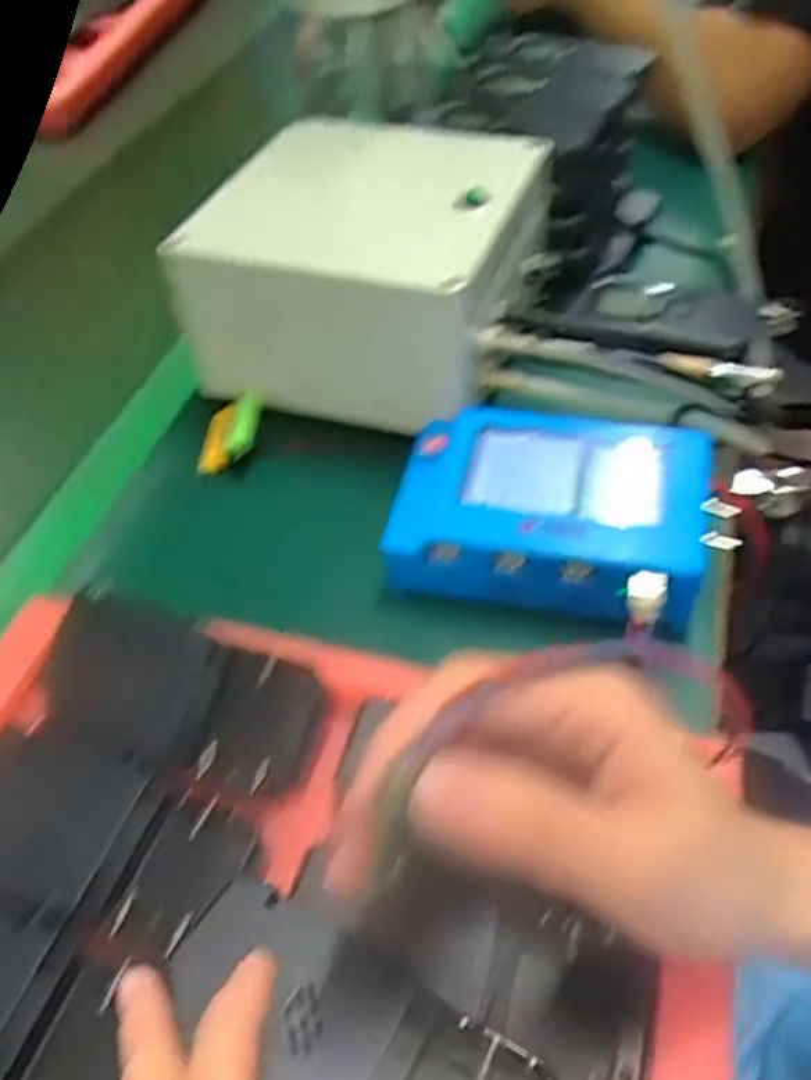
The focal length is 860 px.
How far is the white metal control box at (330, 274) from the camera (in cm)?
48.1
